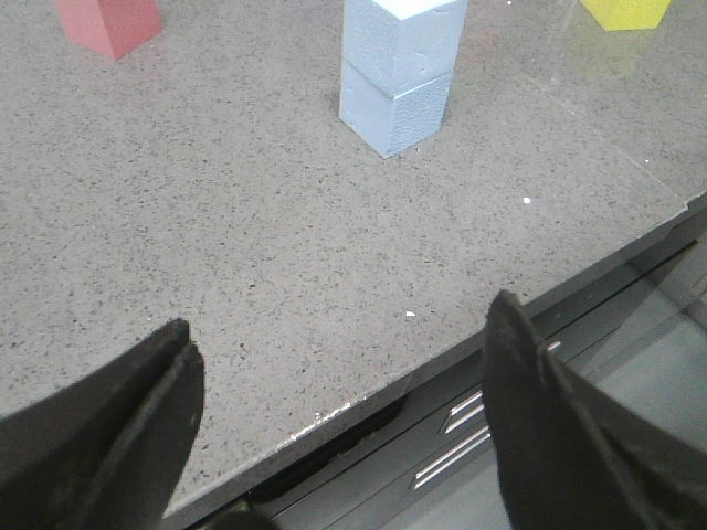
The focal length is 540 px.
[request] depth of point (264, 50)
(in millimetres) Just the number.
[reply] 506
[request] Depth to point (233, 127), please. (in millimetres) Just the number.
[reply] 438
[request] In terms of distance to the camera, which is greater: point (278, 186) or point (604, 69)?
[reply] point (604, 69)
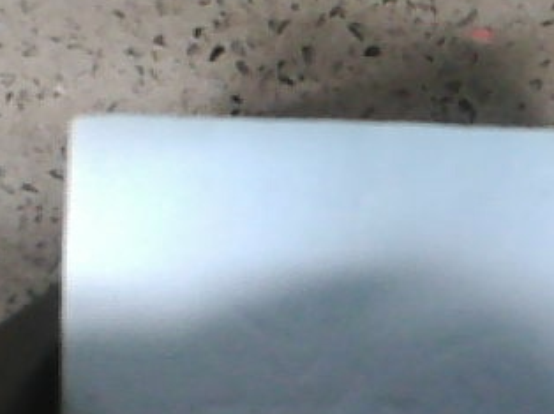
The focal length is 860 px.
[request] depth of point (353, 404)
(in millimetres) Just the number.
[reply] 84
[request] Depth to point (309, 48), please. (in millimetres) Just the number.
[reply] 140
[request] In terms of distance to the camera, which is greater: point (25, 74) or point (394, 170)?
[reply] point (25, 74)
